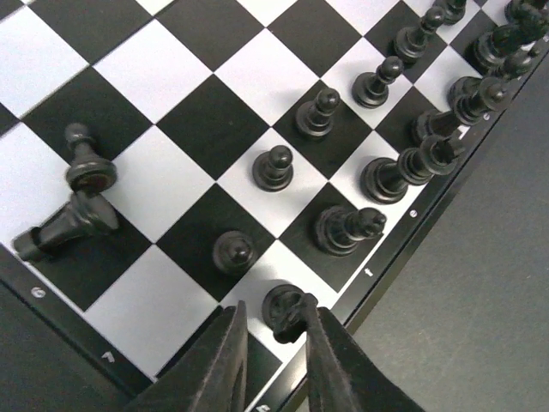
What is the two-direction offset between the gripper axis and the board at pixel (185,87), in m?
left by 0.036 m and up by 0.057 m

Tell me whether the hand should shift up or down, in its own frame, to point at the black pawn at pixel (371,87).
up

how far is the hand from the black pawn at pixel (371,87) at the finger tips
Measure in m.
roughly 0.099 m

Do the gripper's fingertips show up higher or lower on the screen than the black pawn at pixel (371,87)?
lower

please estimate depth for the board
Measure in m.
roughly 0.130 m

